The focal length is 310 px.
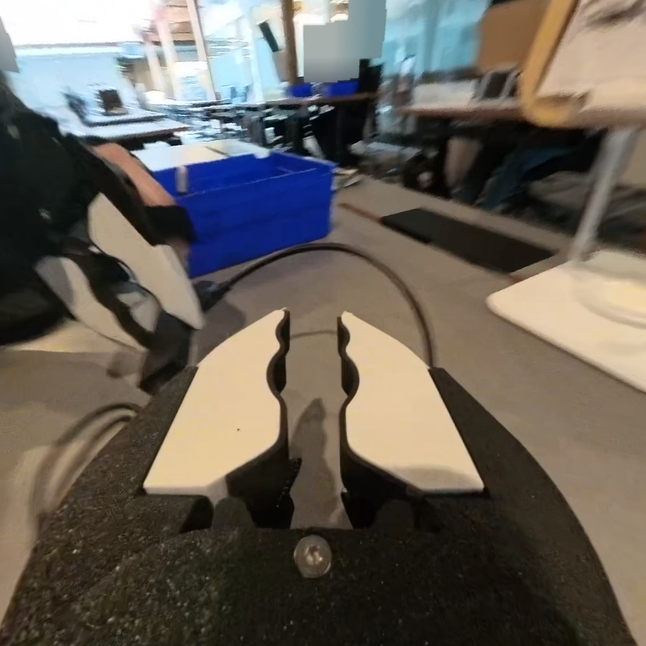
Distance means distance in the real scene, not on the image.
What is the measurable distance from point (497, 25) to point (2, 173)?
210.5cm

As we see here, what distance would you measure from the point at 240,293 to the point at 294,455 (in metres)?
0.232

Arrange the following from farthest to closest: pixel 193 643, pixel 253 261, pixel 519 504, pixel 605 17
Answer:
1. pixel 253 261
2. pixel 605 17
3. pixel 519 504
4. pixel 193 643

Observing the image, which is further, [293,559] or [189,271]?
[189,271]

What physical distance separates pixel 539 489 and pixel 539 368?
237mm

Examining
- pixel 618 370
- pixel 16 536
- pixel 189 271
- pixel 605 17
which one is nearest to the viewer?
pixel 16 536

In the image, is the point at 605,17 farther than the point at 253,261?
No

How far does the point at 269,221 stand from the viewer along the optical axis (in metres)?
0.441

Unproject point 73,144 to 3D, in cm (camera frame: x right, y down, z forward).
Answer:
(-13.8, -9.8, 17.5)

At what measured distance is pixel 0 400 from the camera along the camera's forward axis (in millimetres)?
257

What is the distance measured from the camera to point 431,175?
2.436 m

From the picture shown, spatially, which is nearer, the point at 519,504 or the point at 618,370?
the point at 519,504

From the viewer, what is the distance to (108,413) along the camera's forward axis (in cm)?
24.1

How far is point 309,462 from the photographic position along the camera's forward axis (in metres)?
0.200

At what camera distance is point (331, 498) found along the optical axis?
18.1 cm

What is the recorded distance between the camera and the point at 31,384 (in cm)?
27.1

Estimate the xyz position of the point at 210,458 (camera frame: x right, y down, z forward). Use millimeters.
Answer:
(-24, 29, 65)

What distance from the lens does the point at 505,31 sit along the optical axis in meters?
1.534

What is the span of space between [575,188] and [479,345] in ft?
11.928

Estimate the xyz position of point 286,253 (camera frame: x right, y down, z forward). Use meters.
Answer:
(-0.056, -0.098, 0.461)

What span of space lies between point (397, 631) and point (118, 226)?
21.7 cm

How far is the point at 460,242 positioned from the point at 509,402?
0.969 ft

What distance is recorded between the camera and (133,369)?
28.1cm
